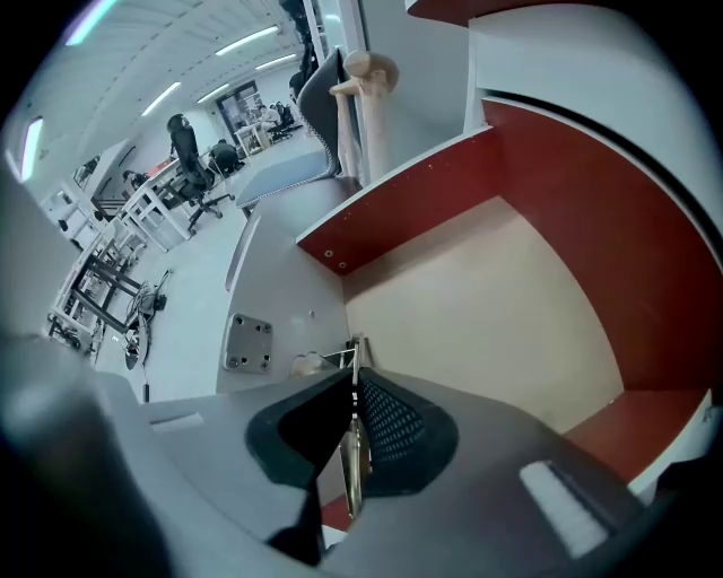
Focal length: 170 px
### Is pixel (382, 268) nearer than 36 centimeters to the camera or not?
Yes.

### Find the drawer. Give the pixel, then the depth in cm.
(486, 306), 15.4 centimeters

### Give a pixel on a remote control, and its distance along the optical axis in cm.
Can't see any remote control.

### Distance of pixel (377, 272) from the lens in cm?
Approximately 24.1 centimeters.

